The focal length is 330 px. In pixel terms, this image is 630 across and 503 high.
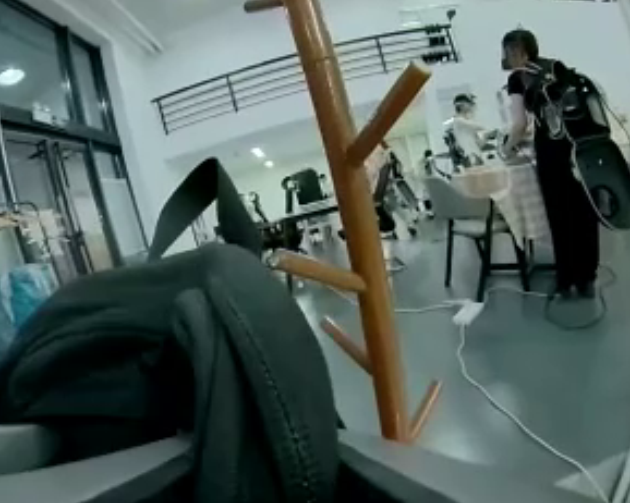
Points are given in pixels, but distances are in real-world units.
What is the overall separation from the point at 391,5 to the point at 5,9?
21.113ft

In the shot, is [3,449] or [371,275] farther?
[371,275]

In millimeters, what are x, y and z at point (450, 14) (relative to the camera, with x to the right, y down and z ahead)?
(2843, -4777, 5712)

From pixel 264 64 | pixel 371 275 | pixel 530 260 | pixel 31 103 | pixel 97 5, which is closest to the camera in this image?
pixel 371 275

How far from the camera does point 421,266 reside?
295.3cm

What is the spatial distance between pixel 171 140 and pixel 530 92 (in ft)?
19.64

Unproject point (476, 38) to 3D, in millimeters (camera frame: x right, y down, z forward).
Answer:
(2992, -3829, 5157)

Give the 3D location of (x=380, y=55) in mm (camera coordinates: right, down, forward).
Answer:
(1336, -3788, 5865)

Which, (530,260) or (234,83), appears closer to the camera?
(530,260)

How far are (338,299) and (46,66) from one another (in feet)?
16.21

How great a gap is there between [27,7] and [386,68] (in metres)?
6.04

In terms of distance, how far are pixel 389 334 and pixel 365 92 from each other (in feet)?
21.37

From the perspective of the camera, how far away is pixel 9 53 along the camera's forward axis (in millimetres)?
2641

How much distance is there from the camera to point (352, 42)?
5.72m

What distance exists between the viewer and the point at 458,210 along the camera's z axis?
1.93m

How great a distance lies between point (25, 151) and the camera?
277.9 centimetres

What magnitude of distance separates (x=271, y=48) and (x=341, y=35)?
4.462 feet

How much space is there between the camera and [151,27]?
505.7 centimetres

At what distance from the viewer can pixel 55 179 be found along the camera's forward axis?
3159 mm

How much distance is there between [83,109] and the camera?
13.105ft

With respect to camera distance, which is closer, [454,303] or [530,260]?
[454,303]

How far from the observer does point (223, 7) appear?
534.7cm

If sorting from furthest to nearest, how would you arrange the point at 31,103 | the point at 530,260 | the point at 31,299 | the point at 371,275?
the point at 31,103 > the point at 530,260 > the point at 31,299 > the point at 371,275
